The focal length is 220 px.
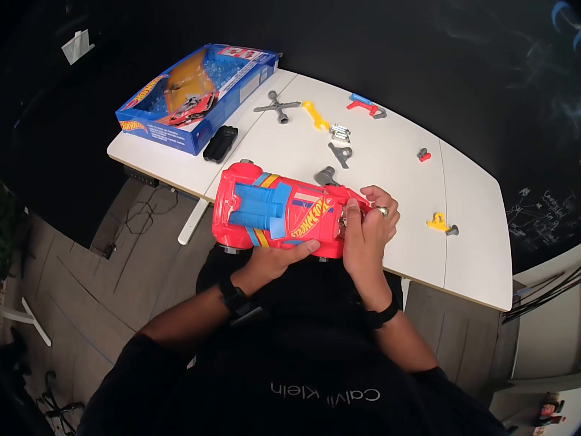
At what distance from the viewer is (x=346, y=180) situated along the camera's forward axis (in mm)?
517

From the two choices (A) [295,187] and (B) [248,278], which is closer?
(A) [295,187]

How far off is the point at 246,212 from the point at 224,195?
3.8cm

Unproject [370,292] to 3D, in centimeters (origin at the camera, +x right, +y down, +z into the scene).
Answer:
(11.3, 10.6, 29.1)

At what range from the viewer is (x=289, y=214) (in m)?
0.283

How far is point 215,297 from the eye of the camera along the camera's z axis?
1.043 ft

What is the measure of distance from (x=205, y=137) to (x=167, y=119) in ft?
0.354

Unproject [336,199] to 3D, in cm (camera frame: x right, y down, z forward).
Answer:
(6.6, -2.6, 31.4)

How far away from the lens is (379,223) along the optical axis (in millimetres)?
301

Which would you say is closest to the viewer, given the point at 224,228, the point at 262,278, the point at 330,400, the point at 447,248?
the point at 330,400

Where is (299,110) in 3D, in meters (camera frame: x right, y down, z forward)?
(0.023, -0.321, 0.610)

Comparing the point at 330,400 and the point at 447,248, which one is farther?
the point at 447,248

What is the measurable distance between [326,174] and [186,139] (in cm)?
32.9

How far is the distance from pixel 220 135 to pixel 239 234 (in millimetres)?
345

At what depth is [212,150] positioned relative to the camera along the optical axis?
0.491 meters

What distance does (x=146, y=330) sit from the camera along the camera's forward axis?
0.270 meters

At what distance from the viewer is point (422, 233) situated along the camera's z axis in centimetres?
49.7

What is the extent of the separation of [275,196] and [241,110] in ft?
1.377

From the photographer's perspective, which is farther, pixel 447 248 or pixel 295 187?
pixel 447 248

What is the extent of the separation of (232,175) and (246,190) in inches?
1.14

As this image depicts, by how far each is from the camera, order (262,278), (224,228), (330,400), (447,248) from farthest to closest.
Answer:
(447,248), (262,278), (224,228), (330,400)

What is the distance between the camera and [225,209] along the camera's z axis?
0.267m

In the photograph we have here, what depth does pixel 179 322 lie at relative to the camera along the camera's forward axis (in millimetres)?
282
